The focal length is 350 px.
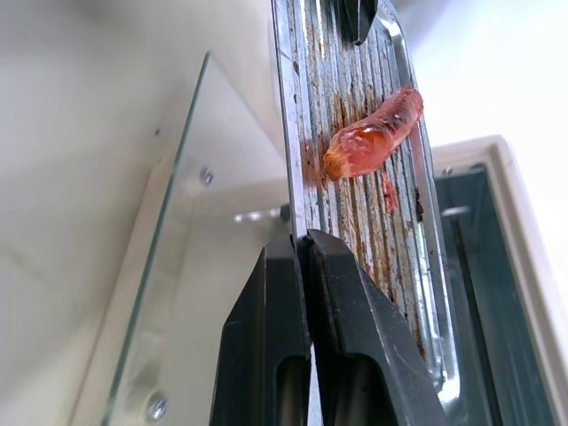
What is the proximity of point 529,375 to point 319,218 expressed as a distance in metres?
0.165

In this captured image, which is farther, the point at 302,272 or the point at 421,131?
the point at 421,131

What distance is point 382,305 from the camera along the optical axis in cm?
6.7

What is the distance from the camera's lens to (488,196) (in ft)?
0.759

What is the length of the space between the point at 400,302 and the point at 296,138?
3.97 inches

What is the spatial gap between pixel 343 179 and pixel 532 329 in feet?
0.482

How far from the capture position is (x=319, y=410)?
0.074 metres

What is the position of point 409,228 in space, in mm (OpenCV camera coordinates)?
(67, 8, 180)

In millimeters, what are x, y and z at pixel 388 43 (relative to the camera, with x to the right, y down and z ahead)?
(66, -103, 211)

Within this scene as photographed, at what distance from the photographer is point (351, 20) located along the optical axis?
0.168 m

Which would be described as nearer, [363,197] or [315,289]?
[315,289]

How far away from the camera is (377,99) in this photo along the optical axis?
183 mm

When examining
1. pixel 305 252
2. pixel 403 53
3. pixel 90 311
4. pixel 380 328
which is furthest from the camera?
pixel 403 53

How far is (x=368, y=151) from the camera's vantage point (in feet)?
0.423

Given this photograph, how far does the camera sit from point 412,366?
0.193ft

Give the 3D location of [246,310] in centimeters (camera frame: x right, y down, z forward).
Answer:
(-0.6, 1.9, 6.7)

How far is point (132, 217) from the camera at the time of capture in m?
0.173

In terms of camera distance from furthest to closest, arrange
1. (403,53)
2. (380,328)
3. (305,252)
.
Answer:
(403,53) → (305,252) → (380,328)

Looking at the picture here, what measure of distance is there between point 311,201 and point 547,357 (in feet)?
0.532

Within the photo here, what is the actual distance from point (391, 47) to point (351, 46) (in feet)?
0.192

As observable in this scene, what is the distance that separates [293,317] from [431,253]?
149 mm

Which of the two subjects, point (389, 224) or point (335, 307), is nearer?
point (335, 307)

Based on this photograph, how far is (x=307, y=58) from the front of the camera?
0.453 ft
